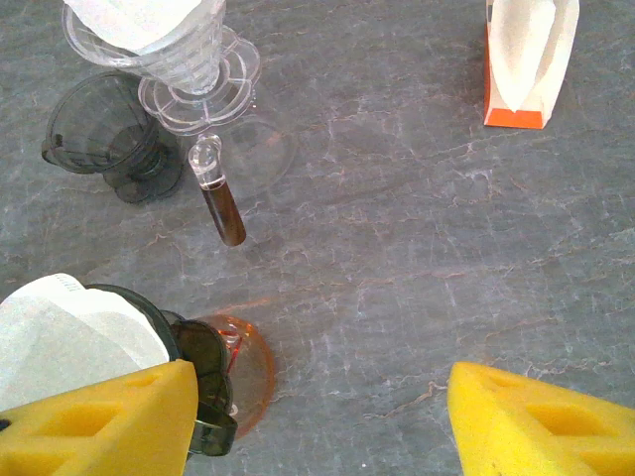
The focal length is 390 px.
Query: If the wrist camera were aimed at the brown handle at (223, 208), which way should it pan to aim at the filter at (69, 332), left or right?
Result: Left.
Query: If you reflected this image in a mirror held along its side edge, would the reflection show the filter at (69, 332) to the right or left of the brown handle at (223, 208)?
Result: Right.
